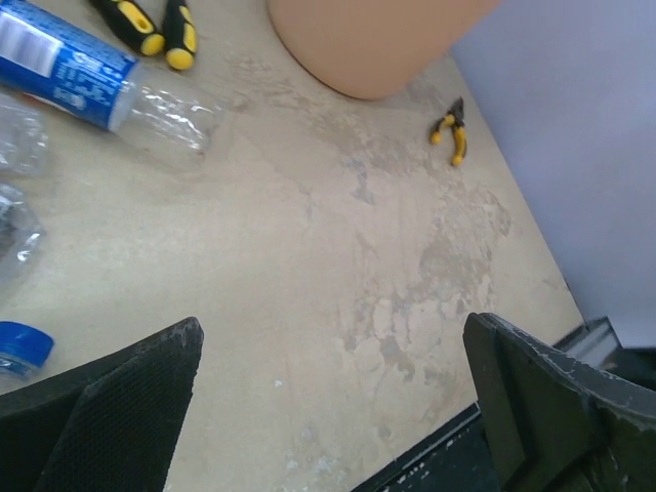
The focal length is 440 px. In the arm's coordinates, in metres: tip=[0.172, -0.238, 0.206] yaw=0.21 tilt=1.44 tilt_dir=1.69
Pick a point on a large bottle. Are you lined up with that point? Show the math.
Large bottle: at (3, 38)
Where the gripper would land, going straight down: (168, 419)
Gap right in the image ≈ -0.162 m
Gap up in the image ≈ 0.192 m
Image right, in the arm's axes = (cos(yaw), sin(yaw)) = (cos(0.21), sin(0.21)) = (0.978, 0.208)
Image up, in the arm's axes = (-sin(yaw), cos(yaw)) = (-0.208, 0.978)
Move = gap right × image right + gap up × image up = -0.162 × (0.978, 0.208) + 0.192 × (-0.208, 0.978) = (-0.198, 0.154) m
Goal = tip + move = (0.172, -0.238) + (-0.198, 0.154) = (-0.026, -0.084) m
Length of the move = √((-0.198)² + 0.154²) = 0.251 m
Lined up (within 0.02 m)? 0.251 ≥ 0.02, so no
